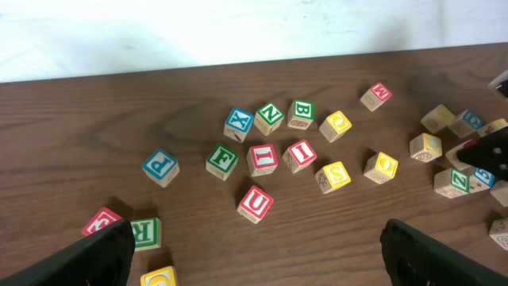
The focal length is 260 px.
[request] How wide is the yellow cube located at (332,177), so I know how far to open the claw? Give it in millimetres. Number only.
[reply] 39
